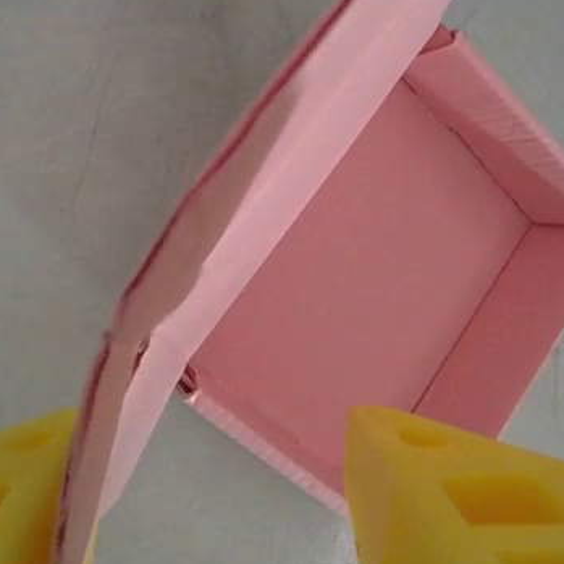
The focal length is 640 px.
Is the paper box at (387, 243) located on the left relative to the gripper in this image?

no

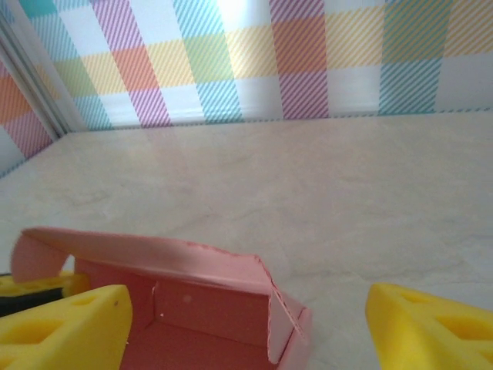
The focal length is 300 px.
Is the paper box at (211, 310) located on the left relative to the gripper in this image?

yes

